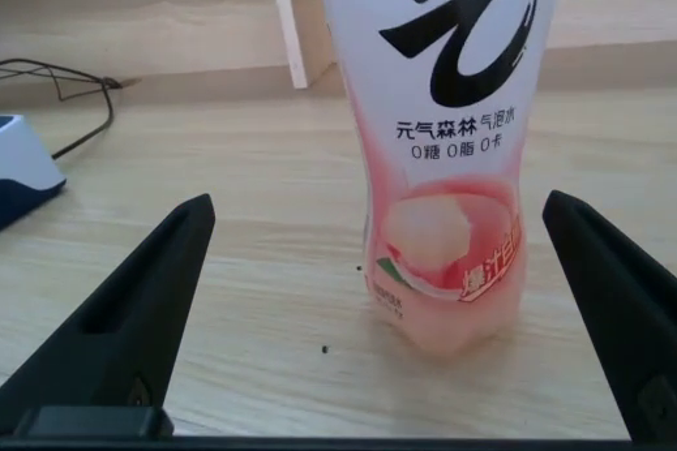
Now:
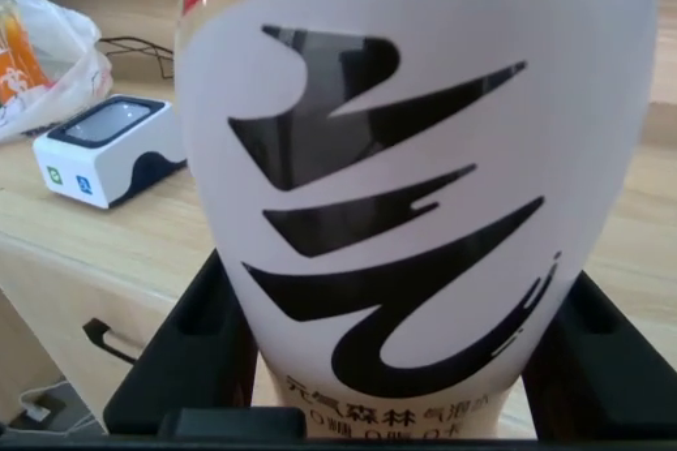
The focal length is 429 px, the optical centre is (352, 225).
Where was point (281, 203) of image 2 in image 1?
moved
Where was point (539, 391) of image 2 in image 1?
on the gripper
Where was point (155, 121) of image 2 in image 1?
[2, 138]
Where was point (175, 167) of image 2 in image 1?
[44, 196]
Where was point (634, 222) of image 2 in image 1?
[610, 173]
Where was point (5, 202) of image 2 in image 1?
out of view
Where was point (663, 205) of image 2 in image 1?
[640, 148]
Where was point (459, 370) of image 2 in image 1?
on the gripper
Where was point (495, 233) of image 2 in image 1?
moved
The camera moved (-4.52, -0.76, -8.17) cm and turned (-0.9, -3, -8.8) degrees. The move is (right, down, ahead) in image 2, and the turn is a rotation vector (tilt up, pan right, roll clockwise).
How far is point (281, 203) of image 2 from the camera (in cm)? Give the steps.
Match in image 1: it moved, so can't triangulate
Depth ≈ 6.1 cm
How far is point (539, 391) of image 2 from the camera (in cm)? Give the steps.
Match in image 1: it moves with the camera, so can't triangulate
Depth ≈ 9.1 cm
